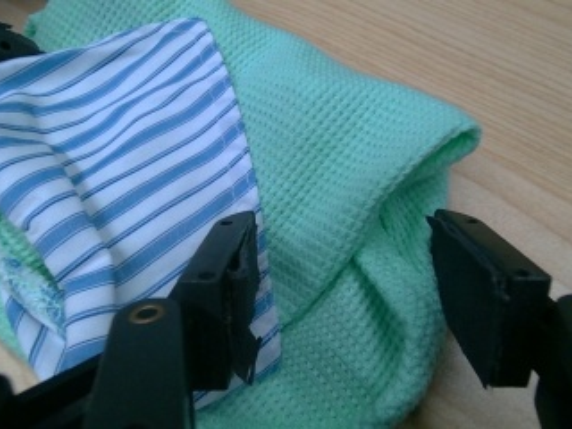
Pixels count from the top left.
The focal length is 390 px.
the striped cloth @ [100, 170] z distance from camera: 0.11 m
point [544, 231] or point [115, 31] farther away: Point [115, 31]
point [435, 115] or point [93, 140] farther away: Point [93, 140]
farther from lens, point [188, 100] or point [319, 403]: Point [188, 100]
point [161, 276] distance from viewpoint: 0.09 m
